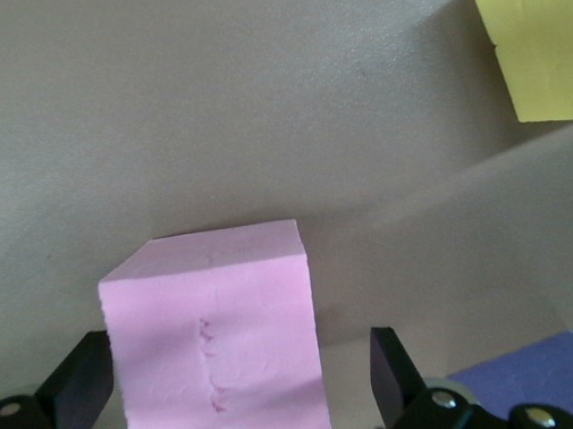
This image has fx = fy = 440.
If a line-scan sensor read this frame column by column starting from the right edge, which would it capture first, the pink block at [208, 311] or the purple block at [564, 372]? The purple block.
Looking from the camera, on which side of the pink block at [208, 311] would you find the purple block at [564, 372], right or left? Right.
